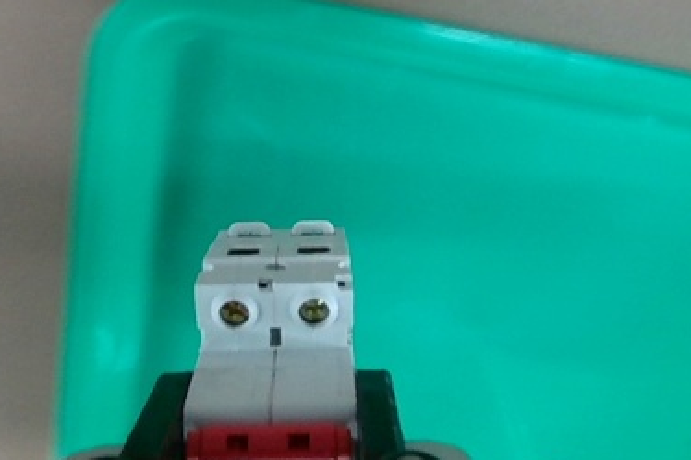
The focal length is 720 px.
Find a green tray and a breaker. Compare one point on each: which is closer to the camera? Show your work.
Green tray: pixel (630, 270), depth ≈ 30.4 cm
Breaker: pixel (272, 459), depth ≈ 13.9 cm
Comparison: 13.9 < 30.4
Answer: breaker
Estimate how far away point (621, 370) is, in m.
0.319
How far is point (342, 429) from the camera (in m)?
0.142
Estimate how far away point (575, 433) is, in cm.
33.1
